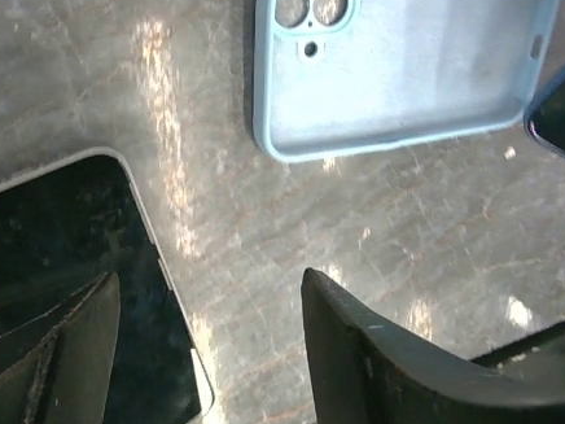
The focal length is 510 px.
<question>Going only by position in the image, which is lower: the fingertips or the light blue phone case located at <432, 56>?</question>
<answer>the fingertips</answer>
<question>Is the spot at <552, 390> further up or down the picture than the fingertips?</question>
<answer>down</answer>
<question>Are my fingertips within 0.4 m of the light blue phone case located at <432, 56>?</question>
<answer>yes</answer>
